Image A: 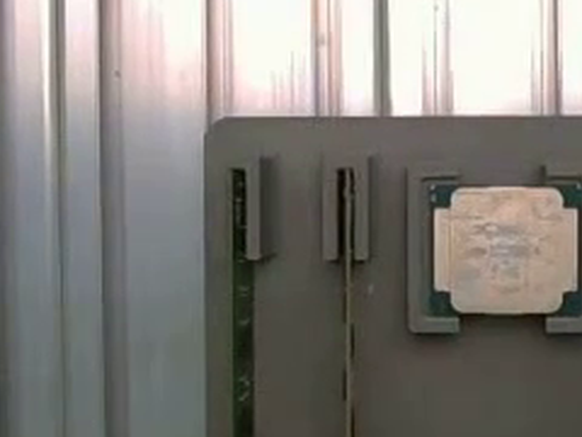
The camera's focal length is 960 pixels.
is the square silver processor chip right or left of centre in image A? Right
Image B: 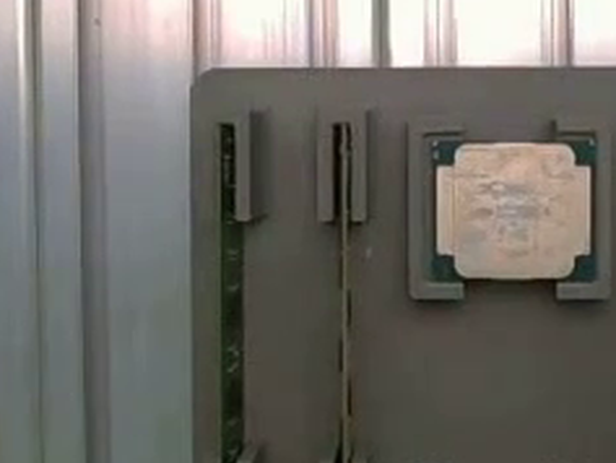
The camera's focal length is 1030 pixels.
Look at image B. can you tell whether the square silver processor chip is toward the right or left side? Right
